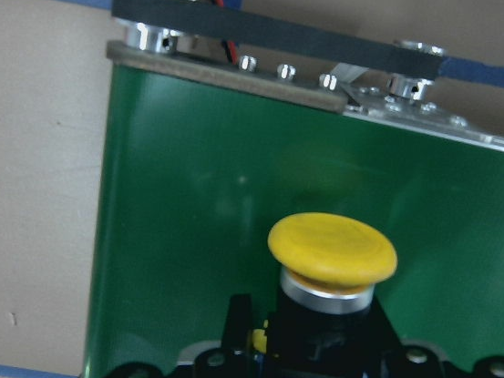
my fingertips and the yellow button seen at (336, 253), less than 8.1 centimetres apart? (Y/N)
Y
